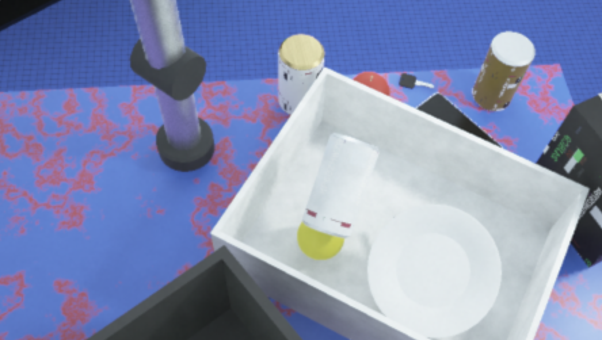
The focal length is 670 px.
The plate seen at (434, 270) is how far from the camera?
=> 85.9 centimetres
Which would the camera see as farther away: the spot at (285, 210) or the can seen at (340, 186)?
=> the spot at (285, 210)
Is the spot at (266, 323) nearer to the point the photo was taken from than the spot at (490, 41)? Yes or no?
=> yes
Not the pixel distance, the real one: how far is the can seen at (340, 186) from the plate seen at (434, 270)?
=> 17.3 centimetres
